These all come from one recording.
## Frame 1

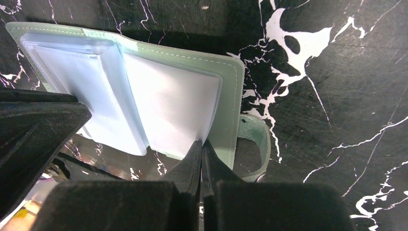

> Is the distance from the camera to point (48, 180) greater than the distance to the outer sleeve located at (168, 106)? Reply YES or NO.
YES
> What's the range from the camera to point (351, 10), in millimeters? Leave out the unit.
78
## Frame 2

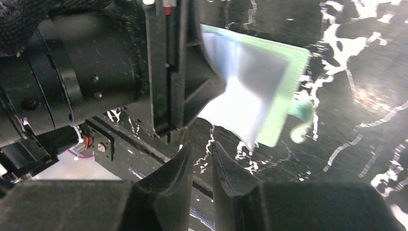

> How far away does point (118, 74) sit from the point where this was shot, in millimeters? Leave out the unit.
105
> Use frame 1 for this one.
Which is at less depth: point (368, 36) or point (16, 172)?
point (368, 36)
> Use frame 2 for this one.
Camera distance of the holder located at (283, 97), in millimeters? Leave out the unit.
197
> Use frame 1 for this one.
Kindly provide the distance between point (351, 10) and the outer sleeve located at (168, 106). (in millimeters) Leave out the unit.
103
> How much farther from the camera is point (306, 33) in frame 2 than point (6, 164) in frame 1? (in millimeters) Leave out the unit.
57
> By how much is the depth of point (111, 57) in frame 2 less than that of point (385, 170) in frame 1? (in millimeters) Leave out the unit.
24
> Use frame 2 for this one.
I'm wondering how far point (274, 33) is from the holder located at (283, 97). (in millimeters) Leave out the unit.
58
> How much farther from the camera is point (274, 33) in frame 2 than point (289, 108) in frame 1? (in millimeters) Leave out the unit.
58
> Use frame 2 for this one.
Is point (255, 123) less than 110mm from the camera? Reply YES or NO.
NO
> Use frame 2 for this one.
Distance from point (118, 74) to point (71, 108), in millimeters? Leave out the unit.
28
